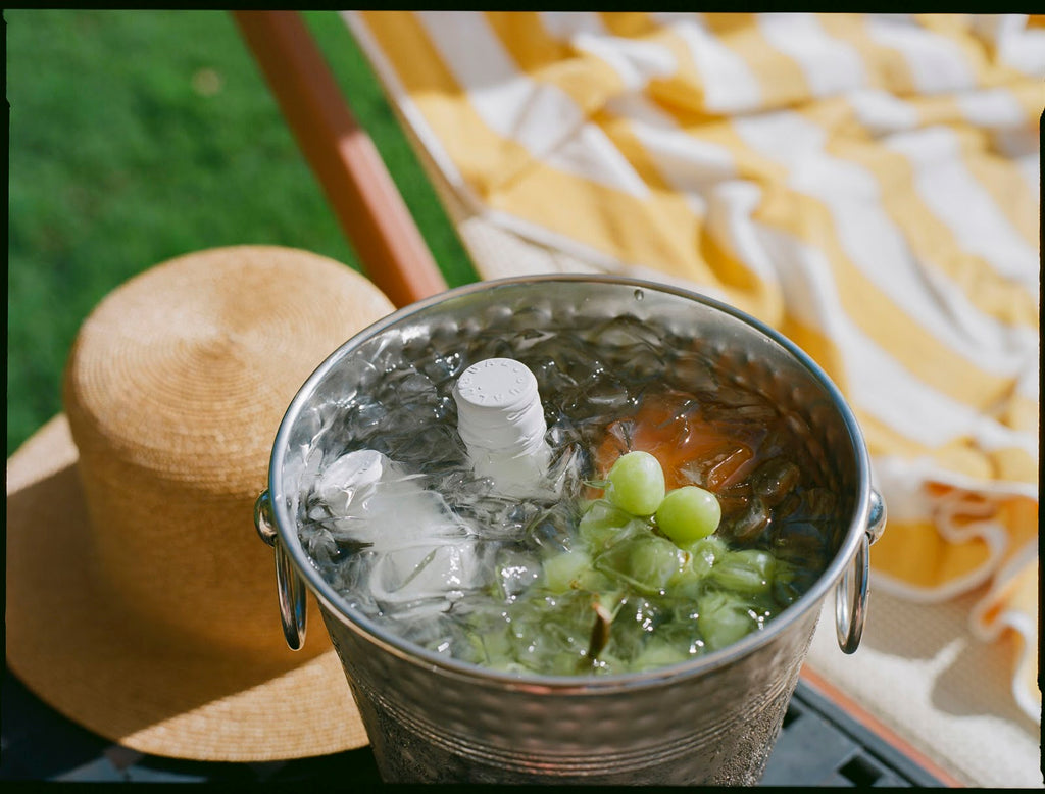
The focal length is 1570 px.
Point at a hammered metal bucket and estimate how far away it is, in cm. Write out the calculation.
Position in the image: (579, 709)
Opposite edges: (281, 605), (882, 527)
Span in the image = sqrt((882 - 281)**2 + (605 - 527)**2) = 606 px
Physical span ~ 20.1 cm
Distance from the camera = focal length * physical span / span in the image = 1570 * 20.1 / 606 = 52.1 cm
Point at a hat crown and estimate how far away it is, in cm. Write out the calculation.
Position in the image: (199, 429)
Opposite edges: (158, 629), (240, 247)
Span in the image = sqrt((240 - 158)**2 + (629 - 247)**2) = 391 px
Physical span ~ 17.8 cm
Distance from the camera = focal length * physical span / span in the image = 1570 * 17.8 / 391 = 71.5 cm
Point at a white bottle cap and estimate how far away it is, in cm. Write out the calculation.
Position in the image: (503, 423)
Opposite edges: (486, 359), (520, 488)
Span in the image = sqrt((520 - 486)**2 + (488 - 359)**2) = 133 px
Physical span ~ 4.7 cm
Distance from the camera = focal length * physical span / span in the image = 1570 * 4.7 / 133 = 55.5 cm
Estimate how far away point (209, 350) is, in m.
0.71
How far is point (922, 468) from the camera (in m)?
0.86
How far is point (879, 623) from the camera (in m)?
0.84
